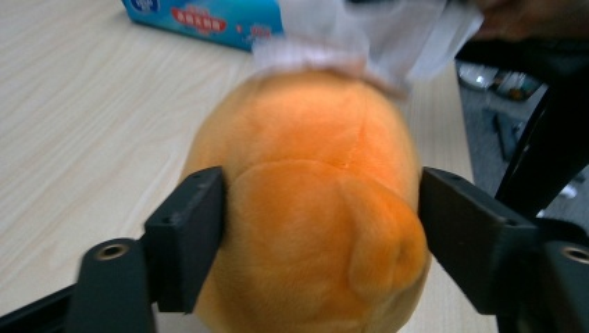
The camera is 18 centimeters above the work surface.
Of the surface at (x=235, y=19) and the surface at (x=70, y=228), the surface at (x=70, y=228) is lower.
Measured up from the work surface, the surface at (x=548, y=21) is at 11 centimeters.
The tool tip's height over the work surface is 9 centimeters.
